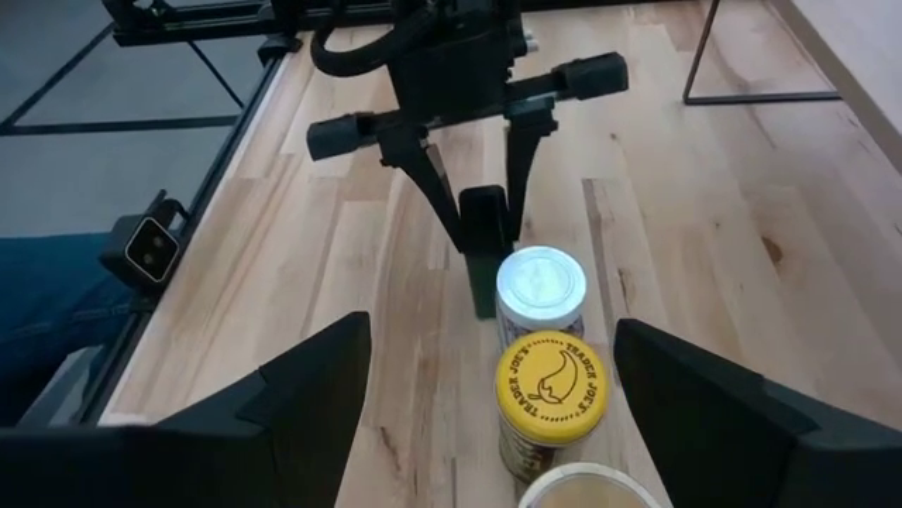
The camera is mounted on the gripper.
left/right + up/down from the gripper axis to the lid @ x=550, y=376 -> right 3.2 cm, then down 6.1 cm
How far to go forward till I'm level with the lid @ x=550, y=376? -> 7.1 cm
